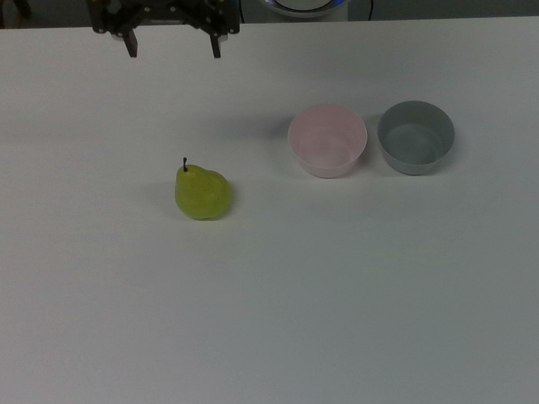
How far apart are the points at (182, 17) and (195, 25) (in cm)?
1.7
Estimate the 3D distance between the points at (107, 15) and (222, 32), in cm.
12.0
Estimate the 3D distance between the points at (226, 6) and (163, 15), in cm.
6.8
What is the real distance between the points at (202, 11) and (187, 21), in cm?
2.2
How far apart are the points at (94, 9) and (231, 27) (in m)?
0.136
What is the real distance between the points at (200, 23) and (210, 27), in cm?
1.4
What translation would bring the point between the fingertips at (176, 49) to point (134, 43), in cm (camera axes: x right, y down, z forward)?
-4.2, -0.2, -1.6
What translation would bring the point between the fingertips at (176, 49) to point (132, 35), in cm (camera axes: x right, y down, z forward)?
-4.2, -1.0, -2.0
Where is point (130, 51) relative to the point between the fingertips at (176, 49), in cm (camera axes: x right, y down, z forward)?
-4.5, 0.8, -1.8
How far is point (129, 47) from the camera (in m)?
0.699
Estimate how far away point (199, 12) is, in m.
0.666
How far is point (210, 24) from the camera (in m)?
0.669
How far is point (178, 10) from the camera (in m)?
0.637
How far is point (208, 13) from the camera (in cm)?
68.1
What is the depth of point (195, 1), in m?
0.637
